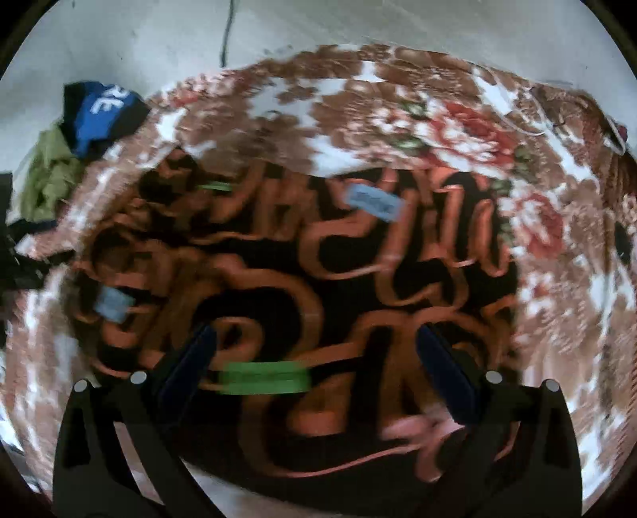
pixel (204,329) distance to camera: 10.0 centimetres.
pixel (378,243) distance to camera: 19.6 centimetres.
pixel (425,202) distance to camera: 20.6 centimetres.
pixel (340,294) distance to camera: 18.4 centimetres.
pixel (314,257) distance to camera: 19.2 centimetres.
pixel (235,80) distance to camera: 45.9 centimetres.
